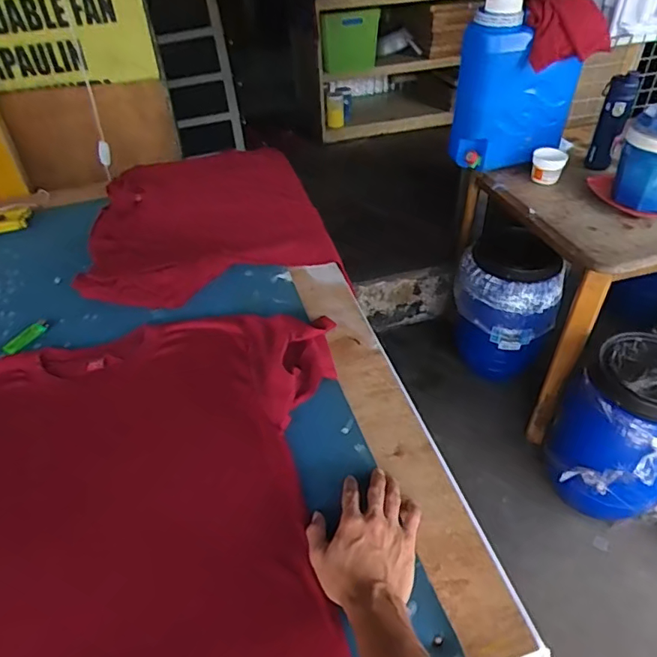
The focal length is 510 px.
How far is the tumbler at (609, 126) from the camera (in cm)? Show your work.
Edges: (627, 72), (594, 170)
True size ≈ 29.8 cm
Size in pixels = √((627 − 594)² + (170 − 72)²) = 103 px
Depth = focal length × true size / size in pixels = 510 × 29.8 / 103 = 147.6 cm
